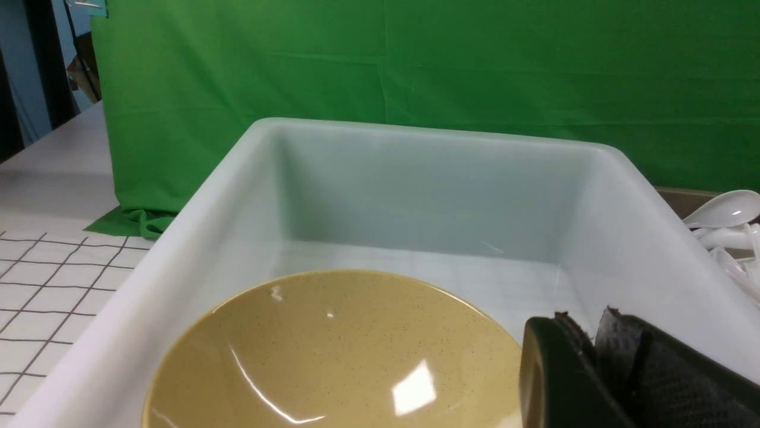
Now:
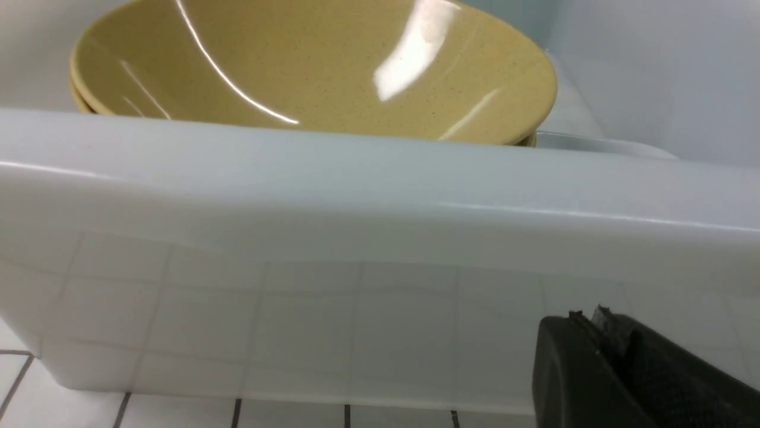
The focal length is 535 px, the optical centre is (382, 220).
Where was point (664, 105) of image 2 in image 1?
hidden
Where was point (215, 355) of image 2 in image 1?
out of view
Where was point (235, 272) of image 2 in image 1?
out of view
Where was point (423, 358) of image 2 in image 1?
out of view
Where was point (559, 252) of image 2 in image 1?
out of view
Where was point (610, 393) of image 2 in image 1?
on the gripper
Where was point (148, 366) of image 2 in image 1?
out of view
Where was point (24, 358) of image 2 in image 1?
out of view
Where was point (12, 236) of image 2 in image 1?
out of view
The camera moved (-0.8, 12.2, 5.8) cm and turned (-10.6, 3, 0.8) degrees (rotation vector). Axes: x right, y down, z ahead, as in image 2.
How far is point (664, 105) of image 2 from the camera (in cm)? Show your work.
Same point in image 1: hidden, so can't triangulate
Depth ≈ 39.1 cm
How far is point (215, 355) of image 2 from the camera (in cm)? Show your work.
Same point in image 1: out of view, so can't triangulate
Depth ≈ 19.7 cm
